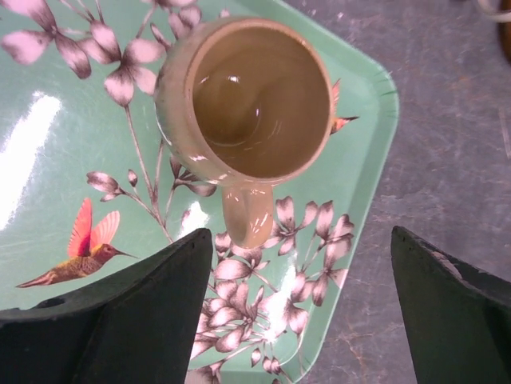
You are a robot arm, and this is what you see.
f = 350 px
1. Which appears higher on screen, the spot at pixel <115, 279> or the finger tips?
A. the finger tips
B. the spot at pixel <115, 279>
A.
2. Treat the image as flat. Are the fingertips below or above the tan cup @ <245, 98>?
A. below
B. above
A.
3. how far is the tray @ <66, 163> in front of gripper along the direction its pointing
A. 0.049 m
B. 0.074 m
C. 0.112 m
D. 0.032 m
B.
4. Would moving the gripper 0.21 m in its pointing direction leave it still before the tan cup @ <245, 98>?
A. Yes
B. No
B.
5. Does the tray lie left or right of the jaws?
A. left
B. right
A.
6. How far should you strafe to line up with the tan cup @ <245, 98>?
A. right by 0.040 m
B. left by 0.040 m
B.
